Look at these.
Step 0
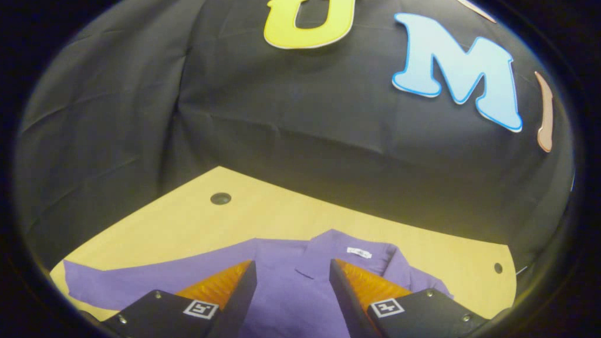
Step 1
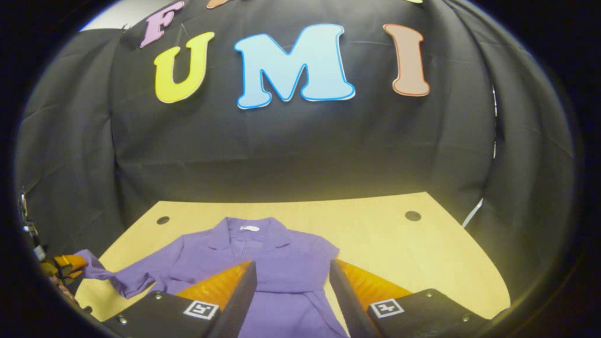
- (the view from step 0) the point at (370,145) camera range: 41.3 centimeters
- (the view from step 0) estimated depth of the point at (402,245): 35.3 centimeters
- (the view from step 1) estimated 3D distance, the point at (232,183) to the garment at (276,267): 39.0 centimeters
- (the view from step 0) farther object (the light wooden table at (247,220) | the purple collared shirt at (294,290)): the light wooden table
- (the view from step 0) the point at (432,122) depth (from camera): 33.1 centimeters
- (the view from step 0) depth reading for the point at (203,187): 47.7 centimeters
